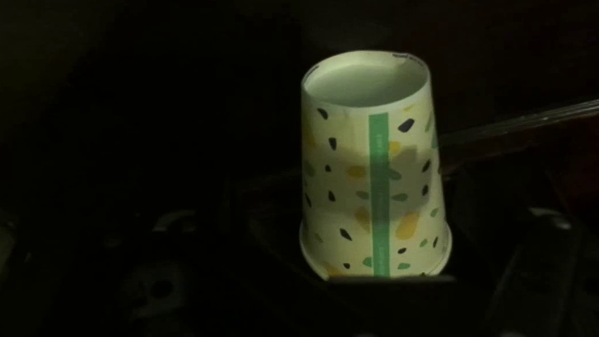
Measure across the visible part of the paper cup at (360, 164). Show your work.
Physical size ≈ 6.9 cm
Opposite edges: (302, 166), (439, 162)
Size in the image = √((439 − 302)² + (166 − 162)²) = 137 px
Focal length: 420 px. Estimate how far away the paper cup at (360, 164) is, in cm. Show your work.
Depth = focal length × physical size ÷ size in the image = 420 × 6.9 ÷ 137 = 21.2 cm
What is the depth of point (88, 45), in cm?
23.5
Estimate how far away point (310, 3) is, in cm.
21.1
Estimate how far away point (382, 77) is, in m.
0.208
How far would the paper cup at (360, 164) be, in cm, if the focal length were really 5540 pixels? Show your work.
Depth = focal length × physical size ÷ size in the image = 5540 × 6.9 ÷ 137 = 279.0 cm
